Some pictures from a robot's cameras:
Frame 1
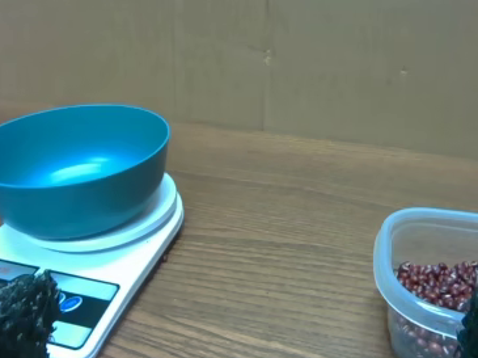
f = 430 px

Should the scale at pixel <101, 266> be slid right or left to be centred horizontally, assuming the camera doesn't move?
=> right
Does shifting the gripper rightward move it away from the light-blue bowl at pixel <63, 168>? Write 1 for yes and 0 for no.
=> 1
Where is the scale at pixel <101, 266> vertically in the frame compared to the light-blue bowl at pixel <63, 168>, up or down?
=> down
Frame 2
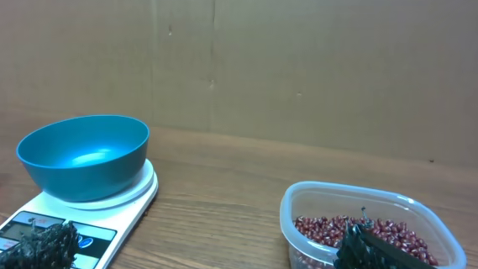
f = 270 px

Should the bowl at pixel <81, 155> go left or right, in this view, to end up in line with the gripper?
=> right
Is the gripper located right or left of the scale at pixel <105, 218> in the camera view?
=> right
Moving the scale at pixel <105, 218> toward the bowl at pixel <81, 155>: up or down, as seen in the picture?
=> up
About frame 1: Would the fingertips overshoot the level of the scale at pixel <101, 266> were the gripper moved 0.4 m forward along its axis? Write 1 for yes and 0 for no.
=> 1
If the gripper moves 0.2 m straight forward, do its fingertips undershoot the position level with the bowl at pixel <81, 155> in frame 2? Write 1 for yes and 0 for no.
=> 1
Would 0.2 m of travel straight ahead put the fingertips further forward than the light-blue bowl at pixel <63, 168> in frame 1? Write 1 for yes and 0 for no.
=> 0
